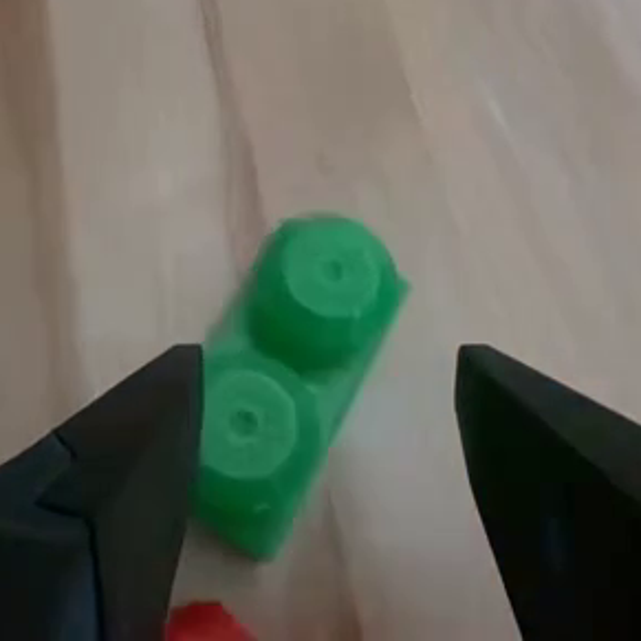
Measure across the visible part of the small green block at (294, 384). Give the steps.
Physical size ≈ 3.0 cm
Endpoints: (208, 341), (347, 410)
Size in the image = √((347 − 208)² + (410 − 341)²) = 155 px
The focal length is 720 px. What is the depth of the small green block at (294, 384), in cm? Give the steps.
Depth = focal length × physical size ÷ size in the image = 720 × 3.0 ÷ 155 = 13.9 cm
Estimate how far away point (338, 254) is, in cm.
13.4
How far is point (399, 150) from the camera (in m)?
0.187
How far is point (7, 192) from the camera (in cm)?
17.4
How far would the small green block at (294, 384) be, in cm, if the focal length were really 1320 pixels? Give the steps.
Depth = focal length × physical size ÷ size in the image = 1320 × 3.0 ÷ 155 = 25.5 cm
